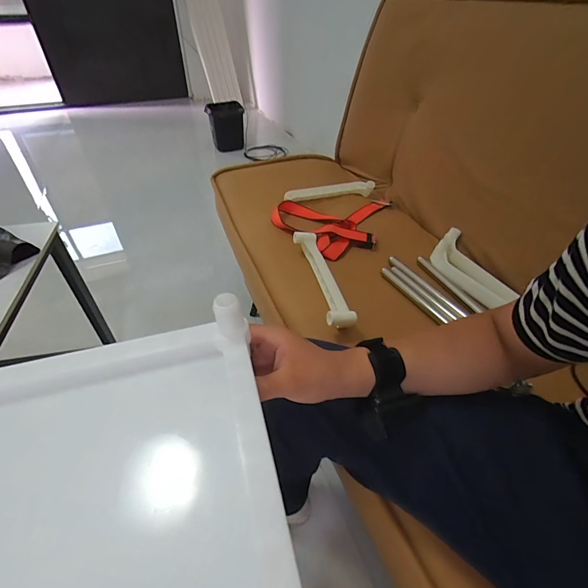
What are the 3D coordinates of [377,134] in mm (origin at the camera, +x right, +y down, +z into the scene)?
(344, -662, 1424)

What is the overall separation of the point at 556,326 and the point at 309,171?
0.996 m

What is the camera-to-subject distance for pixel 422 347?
1.263 ft

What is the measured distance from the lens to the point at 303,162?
1.180 m

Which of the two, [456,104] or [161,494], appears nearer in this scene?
[161,494]

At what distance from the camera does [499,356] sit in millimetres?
372

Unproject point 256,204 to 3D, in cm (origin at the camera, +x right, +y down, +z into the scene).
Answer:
(-11.3, -26.7, 102.6)

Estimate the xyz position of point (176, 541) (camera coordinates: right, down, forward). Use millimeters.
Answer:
(-151, 318, 442)

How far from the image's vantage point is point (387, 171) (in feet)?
5.544

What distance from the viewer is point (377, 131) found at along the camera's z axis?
1414 mm

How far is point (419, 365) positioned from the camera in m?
0.374

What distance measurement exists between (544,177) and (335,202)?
53.8 centimetres

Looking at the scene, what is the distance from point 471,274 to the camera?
78.6 cm

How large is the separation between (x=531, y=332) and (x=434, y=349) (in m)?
0.092

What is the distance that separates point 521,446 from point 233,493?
38.1 cm

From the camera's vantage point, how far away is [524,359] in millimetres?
376

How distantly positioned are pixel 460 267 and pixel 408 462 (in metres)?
0.575

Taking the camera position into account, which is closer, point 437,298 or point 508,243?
point 437,298

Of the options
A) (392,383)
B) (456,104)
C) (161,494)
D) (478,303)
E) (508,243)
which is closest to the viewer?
(392,383)

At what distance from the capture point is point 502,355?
14.67 inches

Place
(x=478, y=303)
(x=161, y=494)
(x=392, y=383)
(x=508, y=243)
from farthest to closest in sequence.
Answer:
(x=508, y=243) > (x=478, y=303) > (x=161, y=494) > (x=392, y=383)

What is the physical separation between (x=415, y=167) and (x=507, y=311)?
0.848m

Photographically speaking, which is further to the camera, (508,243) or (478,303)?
(508,243)
